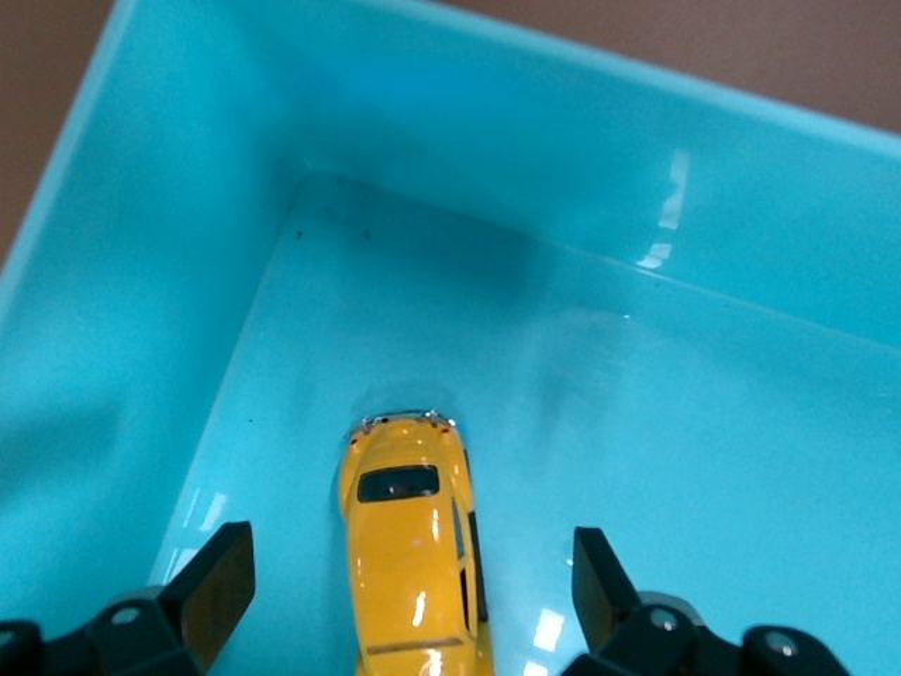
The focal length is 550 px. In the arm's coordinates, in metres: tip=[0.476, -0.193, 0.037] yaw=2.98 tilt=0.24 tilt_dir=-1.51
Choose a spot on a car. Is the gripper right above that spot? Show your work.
Car: pixel (413, 555)
Where the gripper would land: (419, 535)
Offset right in the picture ≈ -0.001 m
Offset up in the picture ≈ -0.005 m
Picture right, in the arm's axes = (cos(yaw), sin(yaw)) = (cos(2.98), sin(2.98)) = (-0.987, 0.161)
Picture up, in the arm's axes = (-sin(yaw), cos(yaw)) = (-0.161, -0.987)
Move = offset right * picture right + offset up * picture up = -0.001 * (-0.987, 0.161) + (-0.005) * (-0.161, -0.987) = (0.002, 0.005) m
New position = tip + move = (0.476, -0.193) + (0.002, 0.005) = (0.478, -0.188) m
Distance to move = sqrt(0.002^2 + 0.005^2) = 0.005 m
Lined up (within 0.02 m)? 0.005 < 0.02, so yes
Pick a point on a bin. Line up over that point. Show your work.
Bin: pixel (591, 155)
Where the gripper would land: (419, 535)
Offset right in the picture ≈ 0.054 m
Offset up in the picture ≈ 0.114 m
Picture right, in the arm's axes = (cos(yaw), sin(yaw)) = (cos(2.98), sin(2.98)) = (-0.987, 0.161)
Picture up, in the arm's axes = (-sin(yaw), cos(yaw)) = (-0.161, -0.987)
Move = offset right * picture right + offset up * picture up = 0.054 * (-0.987, 0.161) + 0.114 * (-0.161, -0.987) = (-0.072, -0.104) m
New position = tip + move = (0.476, -0.193) + (-0.072, -0.104) = (0.404, -0.297) m
Distance to move = sqrt((-0.072)^2 + (-0.104)^2) = 0.126 m
Lined up already (within 0.02 m)? 0.126 >= 0.02, so no
